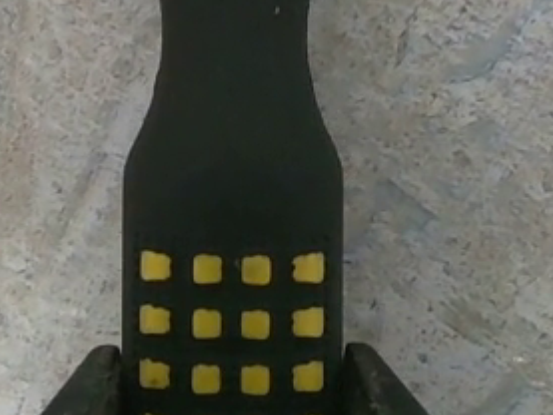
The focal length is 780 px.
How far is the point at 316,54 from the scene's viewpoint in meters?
0.101

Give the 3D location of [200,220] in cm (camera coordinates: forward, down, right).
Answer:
(8.0, 0.1, -0.8)

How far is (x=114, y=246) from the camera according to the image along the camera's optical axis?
106mm

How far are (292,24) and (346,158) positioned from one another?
2.4 cm

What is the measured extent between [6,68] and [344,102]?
0.150 ft

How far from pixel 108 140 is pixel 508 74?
53 millimetres

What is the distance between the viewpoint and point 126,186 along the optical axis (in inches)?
3.36

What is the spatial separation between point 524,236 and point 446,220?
0.033ft

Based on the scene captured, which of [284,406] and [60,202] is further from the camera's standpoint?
[60,202]

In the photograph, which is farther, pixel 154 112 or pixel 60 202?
pixel 60 202

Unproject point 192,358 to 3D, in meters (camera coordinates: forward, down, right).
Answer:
(0.081, 0.015, -0.009)

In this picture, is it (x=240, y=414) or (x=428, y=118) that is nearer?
(x=240, y=414)

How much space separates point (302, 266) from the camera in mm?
82

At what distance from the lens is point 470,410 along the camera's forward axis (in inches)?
4.26

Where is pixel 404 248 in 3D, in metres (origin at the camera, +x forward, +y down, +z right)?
(0.105, 0.005, 0.016)

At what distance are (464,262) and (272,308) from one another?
34 millimetres

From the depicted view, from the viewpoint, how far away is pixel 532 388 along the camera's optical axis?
0.108 meters

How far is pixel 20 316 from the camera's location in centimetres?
10.8

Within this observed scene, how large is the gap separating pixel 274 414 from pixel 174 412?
0.010 m

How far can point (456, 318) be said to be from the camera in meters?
0.106

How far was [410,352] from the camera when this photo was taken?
10.7cm
